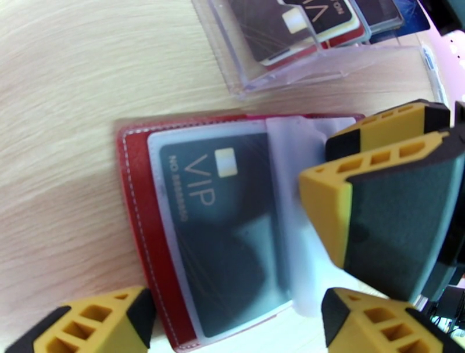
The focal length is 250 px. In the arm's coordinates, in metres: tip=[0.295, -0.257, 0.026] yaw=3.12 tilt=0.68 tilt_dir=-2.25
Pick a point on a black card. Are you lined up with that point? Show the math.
Black card: at (226, 231)
Where the gripper would land if lowered straight down: (228, 291)
Gap right in the image ≈ -0.002 m
Gap up in the image ≈ 0.027 m
Image right, in the arm's axes = (cos(yaw), sin(yaw)) = (cos(3.12), sin(3.12)) = (-1.000, 0.022)
Image up, in the arm's axes = (-sin(yaw), cos(yaw)) = (-0.022, -1.000)
Move = gap right · image right + gap up · image up = -0.002 · (-1.000, 0.022) + 0.027 · (-0.022, -1.000) = (0.001, -0.027) m
New position = tip + move = (0.295, -0.257) + (0.001, -0.027) = (0.296, -0.284) m
Length of the move = √(0.001² + (-0.027)²) = 0.027 m
Lined up (within 0.02 m)? 0.027 ≥ 0.02, so no
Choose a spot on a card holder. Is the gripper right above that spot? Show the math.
Card holder: at (135, 191)
Where the gripper would land if lowered straight down: (228, 291)
Gap right in the image ≈ -0.038 m
Gap up in the image ≈ 0.044 m
Image right, in the arm's axes = (cos(yaw), sin(yaw)) = (cos(3.12), sin(3.12)) = (-1.000, 0.022)
Image up, in the arm's axes = (-sin(yaw), cos(yaw)) = (-0.022, -1.000)
Move = gap right · image right + gap up · image up = -0.038 · (-1.000, 0.022) + 0.044 · (-0.022, -1.000) = (0.037, -0.045) m
New position = tip + move = (0.295, -0.257) + (0.037, -0.045) = (0.332, -0.302) m
Length of the move = √(0.037² + (-0.045)²) = 0.058 m
Lined up (within 0.02 m)? 0.058 ≥ 0.02, so no
